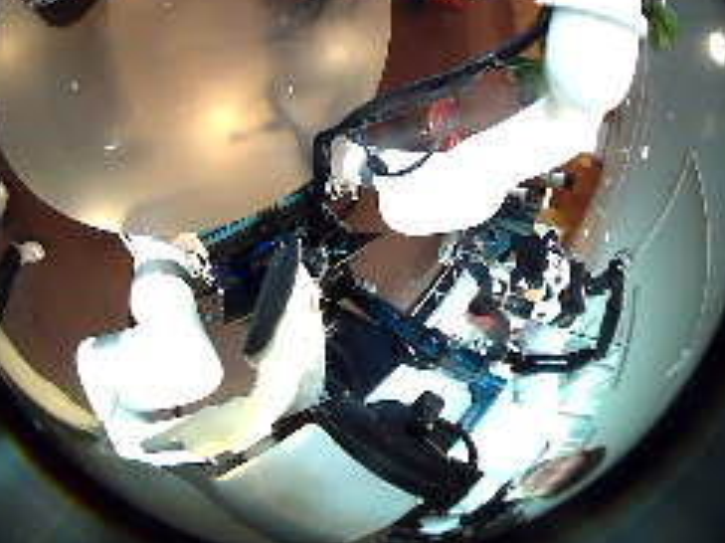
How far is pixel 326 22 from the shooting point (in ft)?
0.767

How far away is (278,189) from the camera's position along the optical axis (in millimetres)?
388

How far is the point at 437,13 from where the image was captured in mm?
1088

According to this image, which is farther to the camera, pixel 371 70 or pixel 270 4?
pixel 371 70

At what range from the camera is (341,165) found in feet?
1.547

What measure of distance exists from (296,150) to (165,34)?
303 mm

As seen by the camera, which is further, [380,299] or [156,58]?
[380,299]

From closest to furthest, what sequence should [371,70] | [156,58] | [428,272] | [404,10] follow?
[156,58] → [371,70] → [404,10] → [428,272]

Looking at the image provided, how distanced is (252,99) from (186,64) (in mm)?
122

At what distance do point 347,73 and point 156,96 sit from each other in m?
0.366

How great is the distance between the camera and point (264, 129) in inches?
11.87

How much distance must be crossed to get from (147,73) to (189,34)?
0.086 meters

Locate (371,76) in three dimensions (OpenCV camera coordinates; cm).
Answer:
(2.8, -42.0, 37.0)

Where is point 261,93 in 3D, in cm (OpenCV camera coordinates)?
(-16.9, -26.5, 25.9)

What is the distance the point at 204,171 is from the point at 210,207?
0.063m

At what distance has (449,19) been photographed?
3.998ft

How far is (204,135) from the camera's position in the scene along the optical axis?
248 millimetres

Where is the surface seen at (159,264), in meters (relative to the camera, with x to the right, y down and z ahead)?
(-0.285, 0.026, 0.270)

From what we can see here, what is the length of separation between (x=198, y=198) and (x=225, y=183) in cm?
5.1

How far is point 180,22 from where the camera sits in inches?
4.43

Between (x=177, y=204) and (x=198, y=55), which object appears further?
(x=177, y=204)

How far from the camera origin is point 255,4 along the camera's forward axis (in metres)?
0.149

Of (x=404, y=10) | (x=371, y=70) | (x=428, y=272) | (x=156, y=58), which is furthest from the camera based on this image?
(x=428, y=272)
